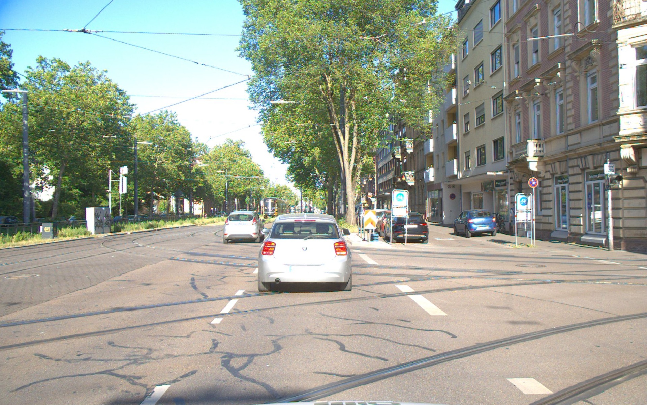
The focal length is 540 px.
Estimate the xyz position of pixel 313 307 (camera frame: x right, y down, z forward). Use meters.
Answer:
(-0.24, 1.61, 8.46)

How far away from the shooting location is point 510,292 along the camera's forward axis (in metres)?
9.80

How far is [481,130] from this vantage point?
38420mm

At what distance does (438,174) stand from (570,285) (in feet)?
138

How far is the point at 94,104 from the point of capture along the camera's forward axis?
51521 mm

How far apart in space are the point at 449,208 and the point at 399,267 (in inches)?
1486

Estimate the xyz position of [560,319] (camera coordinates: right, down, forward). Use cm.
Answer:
(317, 157, 745)

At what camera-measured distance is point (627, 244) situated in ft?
66.0

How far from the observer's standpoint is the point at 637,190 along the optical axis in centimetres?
1993

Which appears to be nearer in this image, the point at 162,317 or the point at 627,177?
the point at 162,317

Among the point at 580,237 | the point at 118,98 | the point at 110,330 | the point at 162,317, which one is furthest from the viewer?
the point at 118,98

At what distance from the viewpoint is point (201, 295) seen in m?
9.79

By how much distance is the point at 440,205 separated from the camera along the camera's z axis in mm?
56652

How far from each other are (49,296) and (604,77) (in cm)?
2068

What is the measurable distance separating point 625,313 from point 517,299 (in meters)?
1.67

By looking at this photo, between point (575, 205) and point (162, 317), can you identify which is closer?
point (162, 317)

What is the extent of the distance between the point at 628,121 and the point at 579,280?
10.3 metres

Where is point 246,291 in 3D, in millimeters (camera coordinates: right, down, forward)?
(-1546, 1641, 10181)

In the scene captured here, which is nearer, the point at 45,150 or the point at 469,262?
the point at 469,262

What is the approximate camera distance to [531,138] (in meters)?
29.3

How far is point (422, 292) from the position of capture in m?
9.95

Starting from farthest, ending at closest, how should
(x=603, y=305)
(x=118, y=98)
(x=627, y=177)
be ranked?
(x=118, y=98) → (x=627, y=177) → (x=603, y=305)

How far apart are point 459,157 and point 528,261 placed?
2932 centimetres
